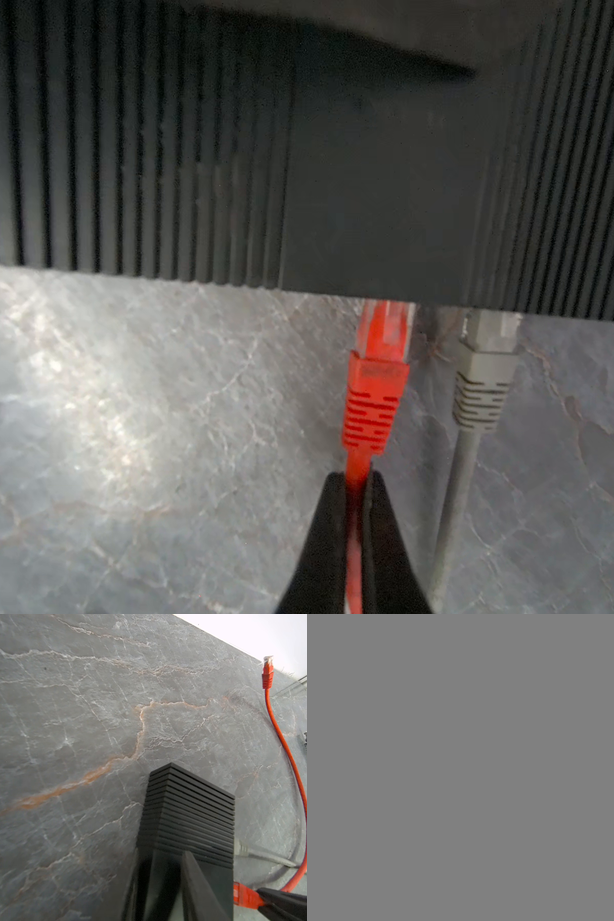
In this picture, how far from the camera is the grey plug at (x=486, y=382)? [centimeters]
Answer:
8.1
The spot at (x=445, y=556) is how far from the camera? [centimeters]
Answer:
11.5
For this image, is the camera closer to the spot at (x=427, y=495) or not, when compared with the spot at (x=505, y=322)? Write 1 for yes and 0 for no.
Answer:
0
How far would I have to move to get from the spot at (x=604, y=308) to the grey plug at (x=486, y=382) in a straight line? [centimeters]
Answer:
3.0
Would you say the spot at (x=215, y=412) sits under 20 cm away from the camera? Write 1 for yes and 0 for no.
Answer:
1
